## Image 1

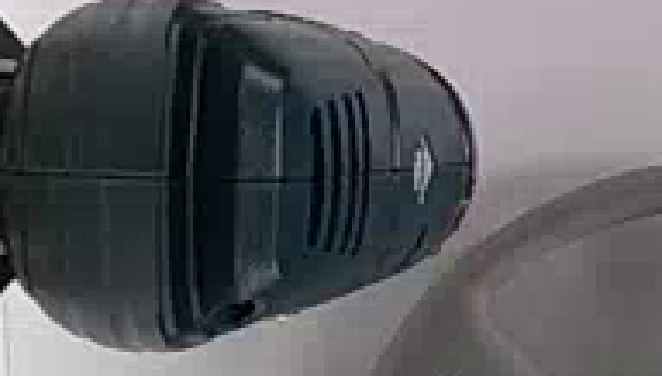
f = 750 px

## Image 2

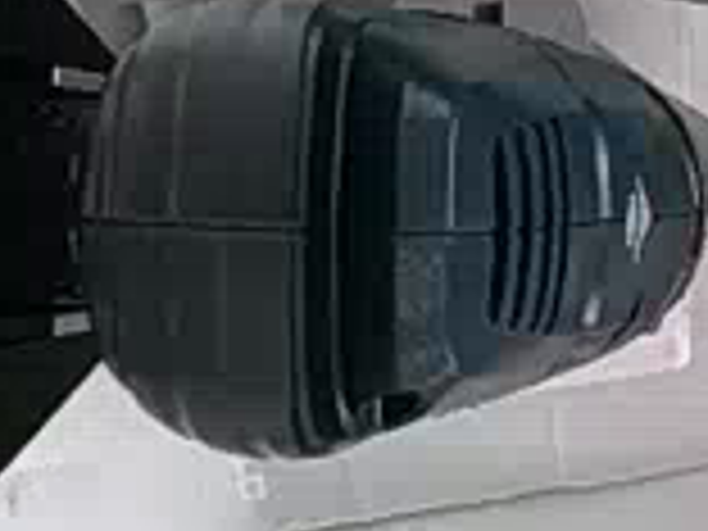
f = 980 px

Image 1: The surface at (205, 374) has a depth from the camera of 0.33 m.
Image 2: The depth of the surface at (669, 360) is 0.52 m.
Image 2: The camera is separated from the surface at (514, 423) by 1.24 m.
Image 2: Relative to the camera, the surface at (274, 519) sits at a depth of 1.30 m.
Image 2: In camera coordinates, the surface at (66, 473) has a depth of 0.72 m.
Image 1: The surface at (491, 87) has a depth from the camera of 0.29 m.
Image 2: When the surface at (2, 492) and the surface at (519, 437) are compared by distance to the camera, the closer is the surface at (2, 492).
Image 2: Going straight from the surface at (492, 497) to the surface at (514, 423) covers 0.13 m.
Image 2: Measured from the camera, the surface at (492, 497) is 1.31 m away.
